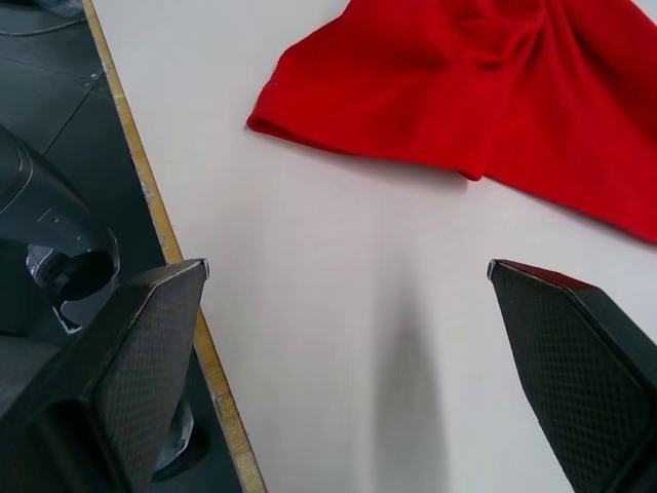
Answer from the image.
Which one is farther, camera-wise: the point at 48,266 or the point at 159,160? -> the point at 48,266
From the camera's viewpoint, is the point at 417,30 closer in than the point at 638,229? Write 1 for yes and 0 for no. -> 0
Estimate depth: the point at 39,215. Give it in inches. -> 16.2 inches
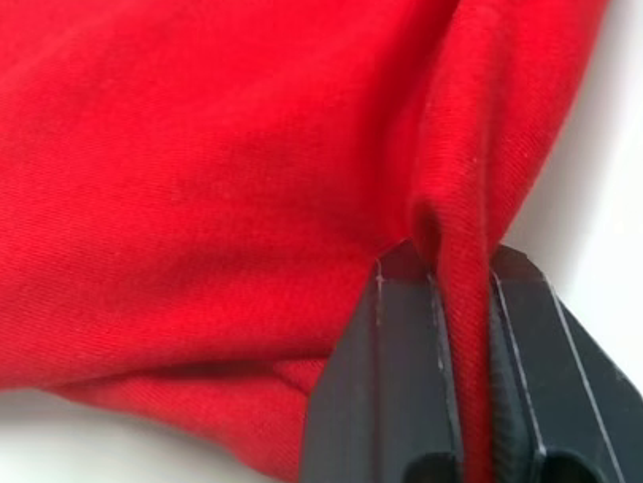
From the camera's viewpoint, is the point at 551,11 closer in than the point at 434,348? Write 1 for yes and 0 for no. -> 0
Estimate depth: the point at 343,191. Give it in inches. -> 3.9 inches
